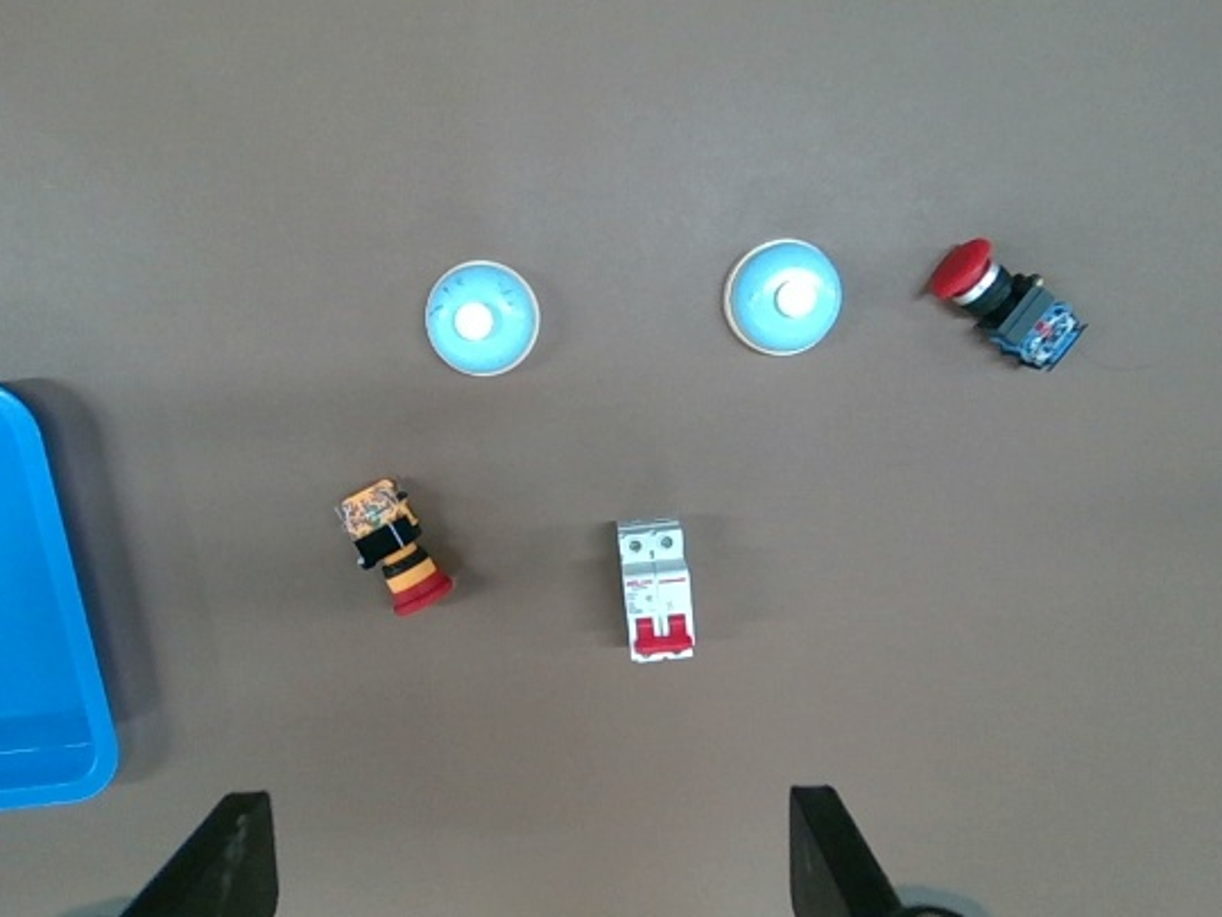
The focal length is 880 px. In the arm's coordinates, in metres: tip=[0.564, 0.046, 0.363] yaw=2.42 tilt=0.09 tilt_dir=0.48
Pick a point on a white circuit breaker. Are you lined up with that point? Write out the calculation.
White circuit breaker: at (652, 544)
Spot straight below the gripper: (584, 463)
Error right in the image ≈ 0.039 m
Error up in the image ≈ -0.039 m
Image right, in the arm's axes = (cos(yaw), sin(yaw)) = (cos(2.42), sin(2.42)) = (-0.751, 0.661)
Image up, in the arm's axes = (-sin(yaw), cos(yaw)) = (-0.661, -0.751)
Move = error right · image right + error up · image up = 0.039 · (-0.751, 0.661) + (-0.039) · (-0.661, -0.751) = (-0.004, 0.055) m
Target = tip + move = (0.564, 0.046) + (-0.004, 0.055) = (0.560, 0.101) m
Length of the move = √((-0.004)² + 0.055²) = 0.055 m
Lined up (within 0.02 m)? 0.055 ≥ 0.02, so no
